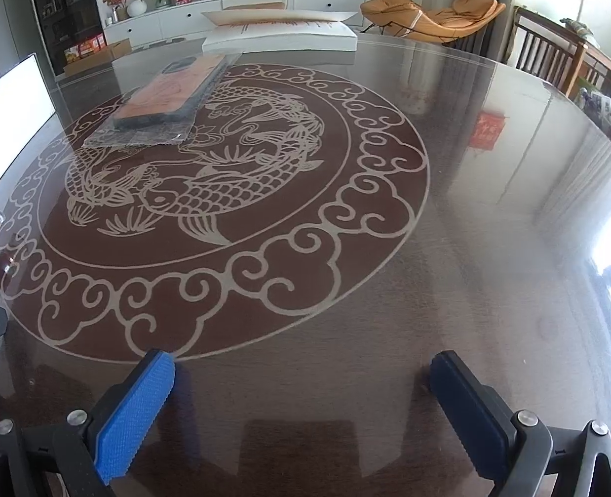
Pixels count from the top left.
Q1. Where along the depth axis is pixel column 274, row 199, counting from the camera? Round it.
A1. approximately 0.17 m

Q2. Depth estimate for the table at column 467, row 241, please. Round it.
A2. approximately 0.15 m

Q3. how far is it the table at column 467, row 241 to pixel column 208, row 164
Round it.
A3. approximately 0.17 m

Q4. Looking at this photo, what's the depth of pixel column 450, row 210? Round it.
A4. approximately 0.17 m

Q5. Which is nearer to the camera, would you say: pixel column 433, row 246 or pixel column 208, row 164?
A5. pixel column 433, row 246

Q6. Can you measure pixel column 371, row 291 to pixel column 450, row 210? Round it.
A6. approximately 0.08 m

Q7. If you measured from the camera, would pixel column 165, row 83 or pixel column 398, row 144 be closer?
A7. pixel column 398, row 144

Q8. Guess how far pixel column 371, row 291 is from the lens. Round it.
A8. approximately 0.13 m

